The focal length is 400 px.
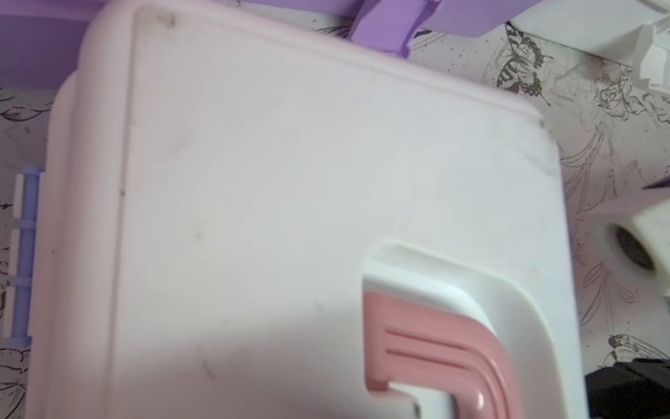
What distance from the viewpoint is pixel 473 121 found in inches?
4.64

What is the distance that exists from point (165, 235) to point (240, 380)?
0.094 feet

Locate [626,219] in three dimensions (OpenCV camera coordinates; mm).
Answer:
(106, 5, 187)

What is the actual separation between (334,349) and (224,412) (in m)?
0.03

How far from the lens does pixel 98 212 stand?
62mm

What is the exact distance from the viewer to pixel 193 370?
0.07m

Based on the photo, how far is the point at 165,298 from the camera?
0.215 ft

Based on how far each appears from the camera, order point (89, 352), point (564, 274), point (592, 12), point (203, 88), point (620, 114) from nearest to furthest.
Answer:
point (89, 352)
point (203, 88)
point (564, 274)
point (592, 12)
point (620, 114)

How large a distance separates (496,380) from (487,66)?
309mm

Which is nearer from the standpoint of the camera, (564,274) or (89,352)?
(89,352)

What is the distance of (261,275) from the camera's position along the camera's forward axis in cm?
7.7

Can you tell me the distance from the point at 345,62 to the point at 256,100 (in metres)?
0.03

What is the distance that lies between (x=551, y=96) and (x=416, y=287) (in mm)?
360

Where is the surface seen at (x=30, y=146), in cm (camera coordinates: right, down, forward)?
(-13.9, -2.8, 15.5)

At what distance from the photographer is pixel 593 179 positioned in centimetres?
42.2

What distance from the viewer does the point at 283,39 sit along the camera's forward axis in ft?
0.30

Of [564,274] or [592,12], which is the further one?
[592,12]

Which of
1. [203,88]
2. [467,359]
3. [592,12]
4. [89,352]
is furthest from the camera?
[592,12]

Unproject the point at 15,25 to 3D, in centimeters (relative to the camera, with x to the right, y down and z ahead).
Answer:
(-10.4, -5.8, 11.0)

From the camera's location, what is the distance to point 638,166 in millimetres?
470

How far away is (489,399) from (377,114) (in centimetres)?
6.6

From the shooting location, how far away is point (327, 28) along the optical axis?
10.69 inches

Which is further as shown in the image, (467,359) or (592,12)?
(592,12)
